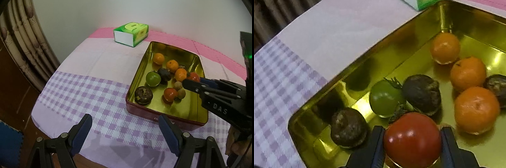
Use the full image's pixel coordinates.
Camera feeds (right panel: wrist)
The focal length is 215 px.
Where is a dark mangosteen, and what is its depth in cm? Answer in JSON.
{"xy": [422, 92], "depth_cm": 19.6}
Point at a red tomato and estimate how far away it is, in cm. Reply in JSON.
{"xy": [412, 141], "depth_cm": 10.2}
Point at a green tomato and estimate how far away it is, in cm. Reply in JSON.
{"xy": [386, 97], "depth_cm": 20.5}
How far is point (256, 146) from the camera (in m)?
0.22
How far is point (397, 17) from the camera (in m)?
0.34
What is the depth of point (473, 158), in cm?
8.7
